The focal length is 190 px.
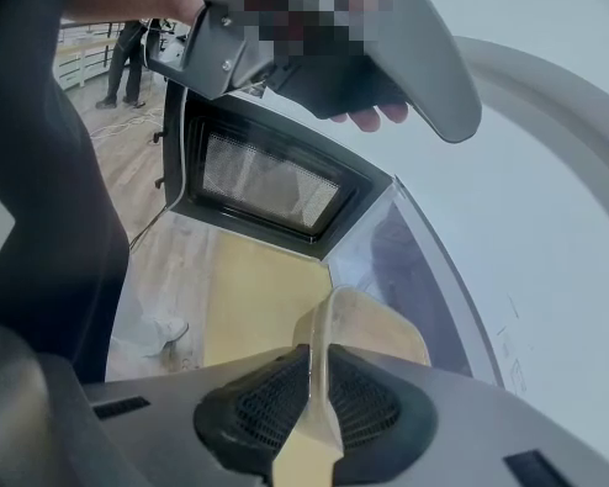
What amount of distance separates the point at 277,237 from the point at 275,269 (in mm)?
64

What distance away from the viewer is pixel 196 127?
0.216 meters

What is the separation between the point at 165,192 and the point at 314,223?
279mm

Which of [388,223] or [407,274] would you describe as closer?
[388,223]

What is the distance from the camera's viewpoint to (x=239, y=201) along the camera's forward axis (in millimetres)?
322

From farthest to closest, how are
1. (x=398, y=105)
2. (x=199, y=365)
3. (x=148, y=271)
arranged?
(x=148, y=271)
(x=199, y=365)
(x=398, y=105)

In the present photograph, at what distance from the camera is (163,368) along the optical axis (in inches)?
26.08

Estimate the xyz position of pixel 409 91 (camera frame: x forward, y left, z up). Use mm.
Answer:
(60, -44, 66)

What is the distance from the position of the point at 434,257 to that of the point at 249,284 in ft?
0.963

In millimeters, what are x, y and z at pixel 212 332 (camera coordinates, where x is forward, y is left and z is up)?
(257, 144, -136)

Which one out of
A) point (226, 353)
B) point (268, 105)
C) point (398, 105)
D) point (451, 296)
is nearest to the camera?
point (398, 105)

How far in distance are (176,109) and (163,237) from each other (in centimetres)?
107.9

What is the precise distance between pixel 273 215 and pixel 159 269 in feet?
3.151

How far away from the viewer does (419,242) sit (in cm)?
21.8

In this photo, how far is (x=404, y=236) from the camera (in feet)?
1.324

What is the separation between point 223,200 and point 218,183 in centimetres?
3.5

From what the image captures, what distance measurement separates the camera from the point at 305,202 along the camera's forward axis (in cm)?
31.8

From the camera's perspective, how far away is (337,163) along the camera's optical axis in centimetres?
25.1

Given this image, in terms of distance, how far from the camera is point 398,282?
440 millimetres

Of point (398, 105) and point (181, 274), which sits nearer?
point (398, 105)

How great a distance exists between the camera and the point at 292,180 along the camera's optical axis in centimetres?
28.9

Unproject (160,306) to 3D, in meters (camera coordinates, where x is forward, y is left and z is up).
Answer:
(0.812, 0.751, -0.317)

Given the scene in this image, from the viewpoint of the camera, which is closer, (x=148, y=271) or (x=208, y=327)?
(x=208, y=327)
